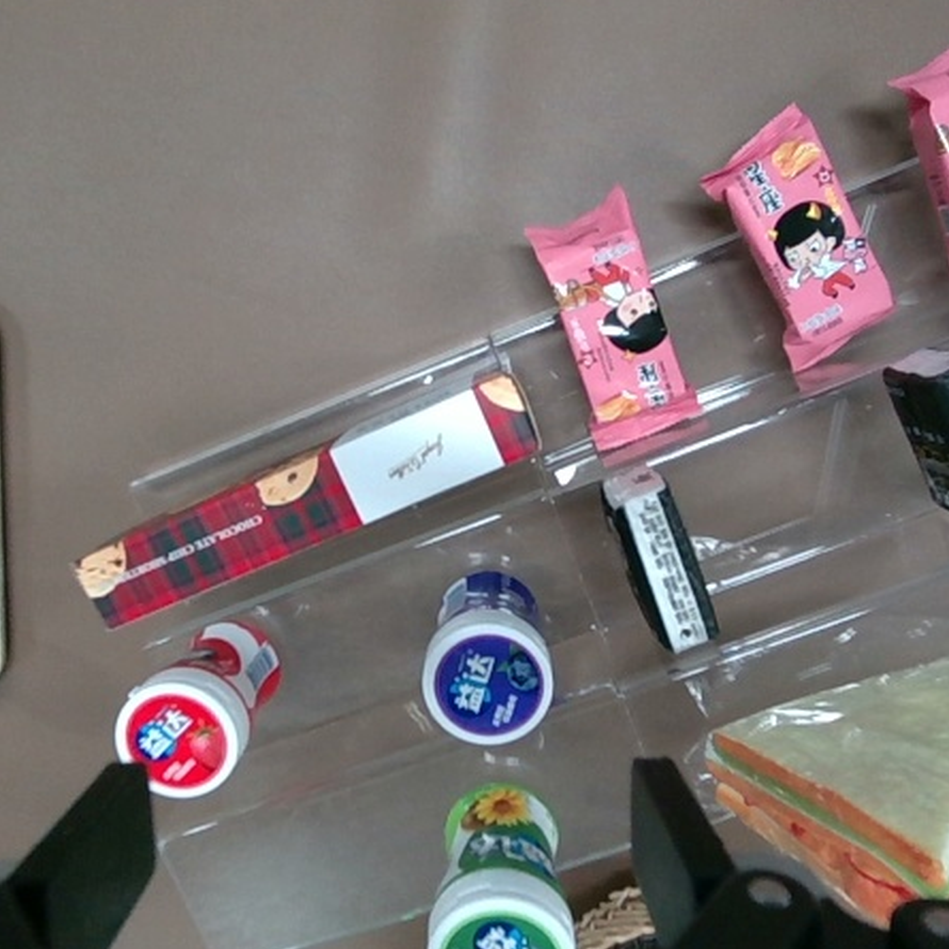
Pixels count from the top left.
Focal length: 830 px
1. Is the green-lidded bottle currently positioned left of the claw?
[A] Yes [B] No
[B]
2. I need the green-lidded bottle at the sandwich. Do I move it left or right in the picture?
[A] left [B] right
[B]
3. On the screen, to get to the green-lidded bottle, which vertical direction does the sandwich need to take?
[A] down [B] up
[A]
